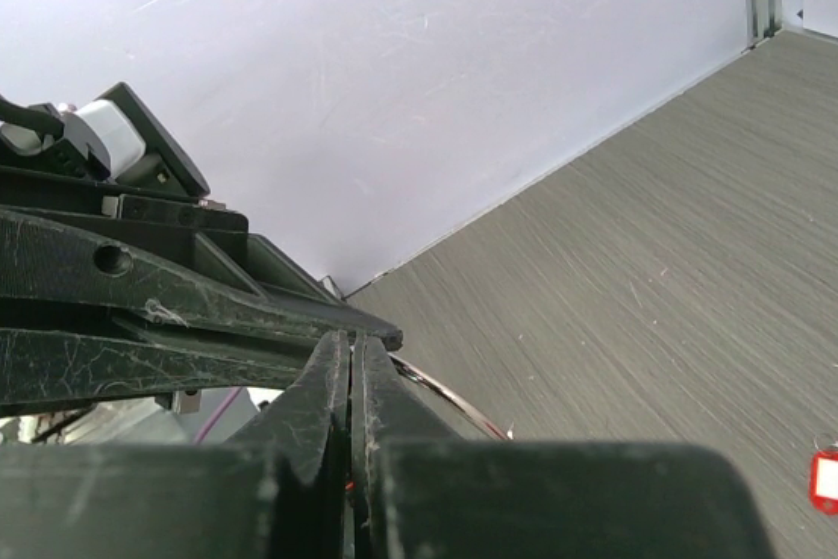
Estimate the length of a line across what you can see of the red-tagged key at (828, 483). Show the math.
Real size ≈ 4.9 cm
Edge pixels: (827, 514), (831, 450)
Size in the image = √((831 - 827)² + (514 - 450)²) = 64 px
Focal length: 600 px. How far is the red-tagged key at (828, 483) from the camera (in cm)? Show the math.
Depth = focal length × real size / size in the image = 600 × 4.9 / 64 = 45.9 cm
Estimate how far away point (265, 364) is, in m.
0.161
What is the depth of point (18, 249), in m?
0.148
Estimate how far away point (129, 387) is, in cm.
16.1
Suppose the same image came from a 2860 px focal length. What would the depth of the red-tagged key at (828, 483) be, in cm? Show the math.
Depth = focal length × real size / size in the image = 2860 × 4.9 / 64 = 219.0 cm
